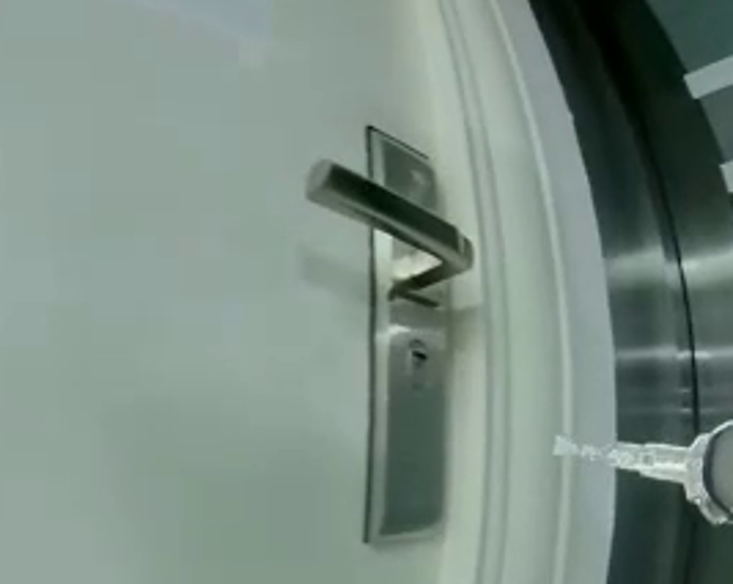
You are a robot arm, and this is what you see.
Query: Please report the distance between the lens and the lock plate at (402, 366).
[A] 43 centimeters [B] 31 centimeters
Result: B
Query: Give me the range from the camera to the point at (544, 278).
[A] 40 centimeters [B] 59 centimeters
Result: A
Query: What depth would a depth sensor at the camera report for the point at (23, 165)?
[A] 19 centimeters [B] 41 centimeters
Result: A
